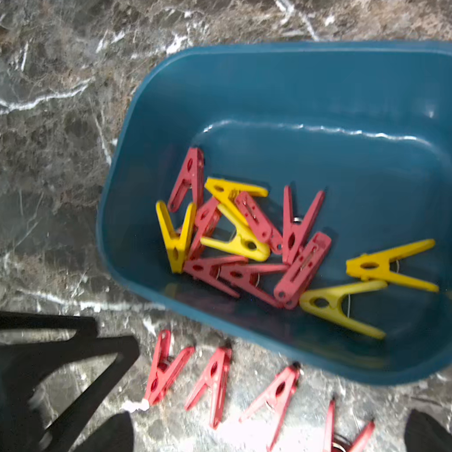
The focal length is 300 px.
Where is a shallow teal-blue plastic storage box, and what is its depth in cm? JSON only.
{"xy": [392, 124], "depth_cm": 20.8}
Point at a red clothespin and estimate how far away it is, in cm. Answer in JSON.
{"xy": [213, 379], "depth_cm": 22.7}
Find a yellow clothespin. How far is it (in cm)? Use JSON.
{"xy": [333, 295], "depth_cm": 19.9}
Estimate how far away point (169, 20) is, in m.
0.317
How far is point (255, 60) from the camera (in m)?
0.195
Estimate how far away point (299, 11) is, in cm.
26.2
